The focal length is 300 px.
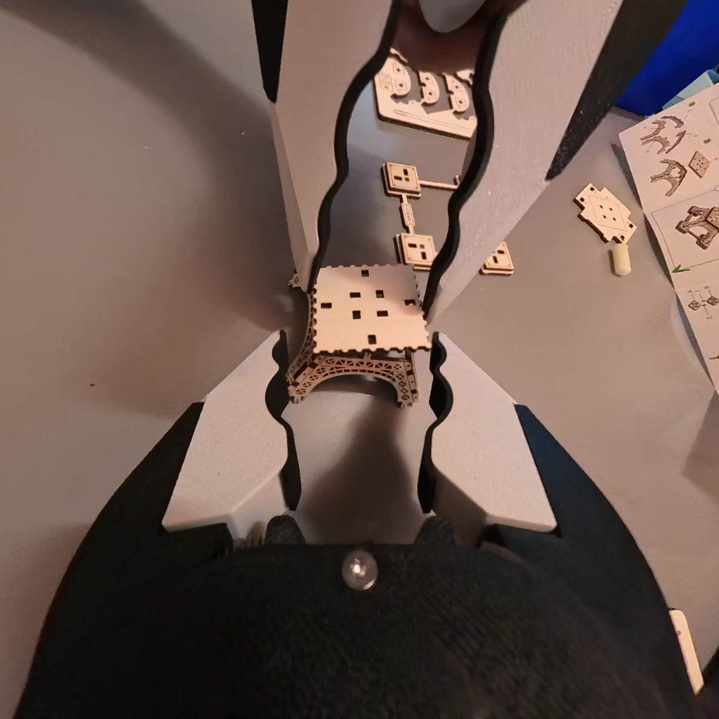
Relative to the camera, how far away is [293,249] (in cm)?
12.2

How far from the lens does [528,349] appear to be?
0.194 metres

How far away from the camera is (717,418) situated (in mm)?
219

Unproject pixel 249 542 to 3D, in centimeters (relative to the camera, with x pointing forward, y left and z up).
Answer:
(6.8, 2.5, -4.1)

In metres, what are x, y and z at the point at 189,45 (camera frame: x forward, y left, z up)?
(0.199, 0.112, 0.208)

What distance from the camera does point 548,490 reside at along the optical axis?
0.217 feet

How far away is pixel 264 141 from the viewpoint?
7.51 inches

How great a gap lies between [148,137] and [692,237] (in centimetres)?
40.4

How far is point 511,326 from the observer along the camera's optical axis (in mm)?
196

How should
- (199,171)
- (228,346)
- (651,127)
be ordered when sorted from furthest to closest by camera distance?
(651,127) → (199,171) → (228,346)

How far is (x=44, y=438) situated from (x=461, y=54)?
0.689 ft

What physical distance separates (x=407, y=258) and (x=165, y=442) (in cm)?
15.7

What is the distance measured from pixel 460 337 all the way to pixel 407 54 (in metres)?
0.130

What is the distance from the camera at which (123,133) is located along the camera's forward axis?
0.547 feet

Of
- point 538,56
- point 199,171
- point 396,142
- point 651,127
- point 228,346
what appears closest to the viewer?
point 538,56

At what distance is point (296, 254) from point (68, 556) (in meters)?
0.138

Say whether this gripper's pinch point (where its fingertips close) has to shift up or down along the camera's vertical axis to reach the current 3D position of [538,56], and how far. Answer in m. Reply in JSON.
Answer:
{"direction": "up", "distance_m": 0.060}

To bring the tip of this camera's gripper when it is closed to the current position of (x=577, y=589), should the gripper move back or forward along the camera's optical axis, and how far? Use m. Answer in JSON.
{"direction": "back", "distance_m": 0.102}

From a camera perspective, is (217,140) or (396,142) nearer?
(217,140)

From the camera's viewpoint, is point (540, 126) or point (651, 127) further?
point (651, 127)

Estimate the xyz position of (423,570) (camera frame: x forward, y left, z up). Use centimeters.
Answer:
(4.9, -1.0, -3.5)

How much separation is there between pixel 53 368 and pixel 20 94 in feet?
0.508

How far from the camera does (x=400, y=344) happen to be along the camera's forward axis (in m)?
0.119

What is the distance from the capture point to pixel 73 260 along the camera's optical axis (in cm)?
13.9

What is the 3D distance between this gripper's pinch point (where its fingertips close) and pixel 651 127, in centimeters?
36.9

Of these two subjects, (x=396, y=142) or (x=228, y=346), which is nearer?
(x=228, y=346)

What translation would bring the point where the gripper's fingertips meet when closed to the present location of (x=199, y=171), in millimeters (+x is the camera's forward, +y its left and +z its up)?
(19, 91, 93)
